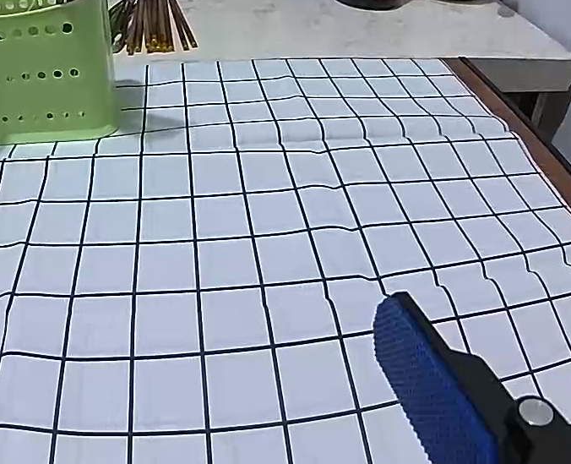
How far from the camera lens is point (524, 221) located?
39.4cm

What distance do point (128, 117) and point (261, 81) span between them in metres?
0.149

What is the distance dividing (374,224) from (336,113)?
0.151 metres

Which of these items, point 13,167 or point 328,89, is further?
point 328,89

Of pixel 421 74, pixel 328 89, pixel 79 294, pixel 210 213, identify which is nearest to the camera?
pixel 79 294

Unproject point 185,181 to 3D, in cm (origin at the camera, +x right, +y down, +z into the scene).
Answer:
(-7.8, -3.9, 39.9)

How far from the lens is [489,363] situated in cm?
29.7

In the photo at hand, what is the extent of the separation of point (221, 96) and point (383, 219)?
22.0 cm

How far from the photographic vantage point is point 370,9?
724 millimetres

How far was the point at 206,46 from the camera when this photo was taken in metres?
0.593

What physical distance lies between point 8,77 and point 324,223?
28.6cm

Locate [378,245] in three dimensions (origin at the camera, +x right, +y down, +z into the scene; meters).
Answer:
(0.066, 0.010, 0.366)

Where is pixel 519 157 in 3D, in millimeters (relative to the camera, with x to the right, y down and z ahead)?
(226, -62, 460)

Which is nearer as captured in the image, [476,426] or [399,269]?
[476,426]

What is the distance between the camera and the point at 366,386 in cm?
28.2

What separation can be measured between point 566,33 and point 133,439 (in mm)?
805

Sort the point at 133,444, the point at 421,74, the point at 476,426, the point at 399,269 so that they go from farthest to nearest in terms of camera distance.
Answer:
1. the point at 421,74
2. the point at 399,269
3. the point at 133,444
4. the point at 476,426

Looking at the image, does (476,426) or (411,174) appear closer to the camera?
(476,426)

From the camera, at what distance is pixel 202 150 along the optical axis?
429 millimetres

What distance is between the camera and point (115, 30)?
0.607m

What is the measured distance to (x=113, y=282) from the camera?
319 millimetres

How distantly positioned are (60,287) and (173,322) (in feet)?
0.258

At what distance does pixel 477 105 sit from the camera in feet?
1.740
